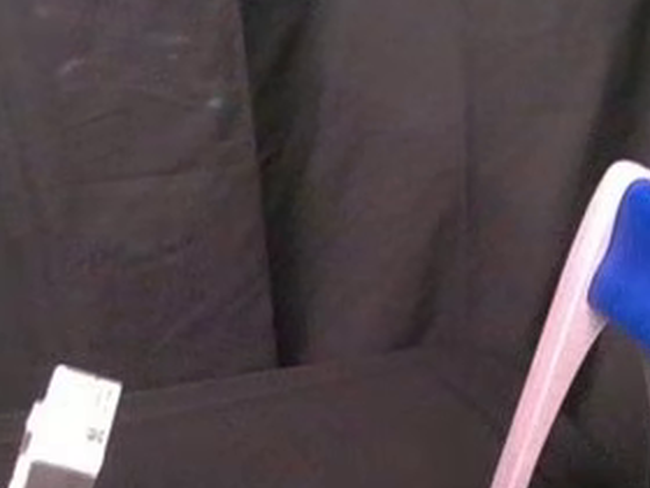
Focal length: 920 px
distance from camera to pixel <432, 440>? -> 73.0 centimetres
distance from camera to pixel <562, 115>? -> 80.4 centimetres
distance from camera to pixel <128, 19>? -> 71.0 centimetres
